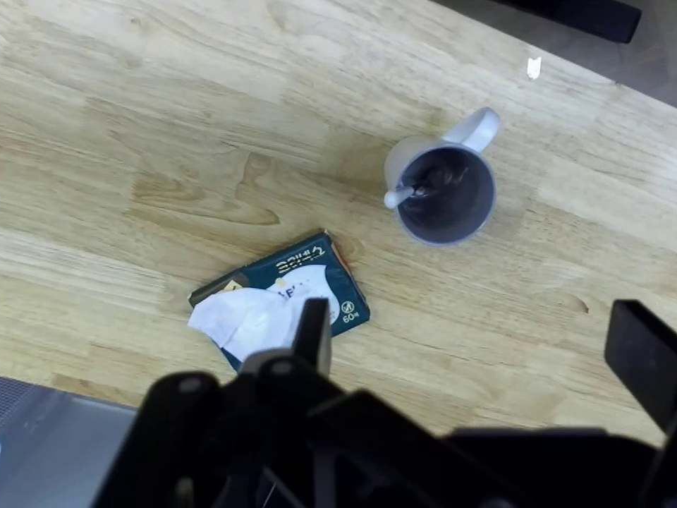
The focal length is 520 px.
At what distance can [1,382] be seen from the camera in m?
0.936

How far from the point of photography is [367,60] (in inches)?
19.42

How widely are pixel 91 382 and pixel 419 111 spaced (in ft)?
1.527

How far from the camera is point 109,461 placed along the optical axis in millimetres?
1195

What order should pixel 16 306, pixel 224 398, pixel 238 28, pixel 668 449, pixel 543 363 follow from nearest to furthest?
pixel 668 449, pixel 224 398, pixel 238 28, pixel 16 306, pixel 543 363

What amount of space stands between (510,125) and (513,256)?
14.4 cm

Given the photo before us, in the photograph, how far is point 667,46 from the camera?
44.96 inches

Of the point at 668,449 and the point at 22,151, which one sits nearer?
the point at 668,449

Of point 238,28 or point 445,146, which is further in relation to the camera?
point 238,28

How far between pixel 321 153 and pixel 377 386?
0.931 ft

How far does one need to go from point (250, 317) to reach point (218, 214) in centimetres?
11.1

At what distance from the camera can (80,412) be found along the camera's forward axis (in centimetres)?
127.8

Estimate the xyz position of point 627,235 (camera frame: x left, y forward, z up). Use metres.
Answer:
(-0.325, 0.560, 0.021)

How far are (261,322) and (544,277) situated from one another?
1.042 ft

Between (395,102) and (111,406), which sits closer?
(395,102)

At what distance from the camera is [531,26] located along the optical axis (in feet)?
3.683

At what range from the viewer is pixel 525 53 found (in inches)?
19.46

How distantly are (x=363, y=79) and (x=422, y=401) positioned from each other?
0.378m

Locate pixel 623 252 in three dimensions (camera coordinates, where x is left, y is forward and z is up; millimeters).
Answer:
(-323, 567, 1)

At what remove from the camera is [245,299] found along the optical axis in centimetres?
54.0

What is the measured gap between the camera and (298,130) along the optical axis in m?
0.514

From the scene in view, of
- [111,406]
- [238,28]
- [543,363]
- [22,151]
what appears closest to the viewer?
[238,28]

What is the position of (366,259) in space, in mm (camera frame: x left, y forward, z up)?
(-31, 560, -6)
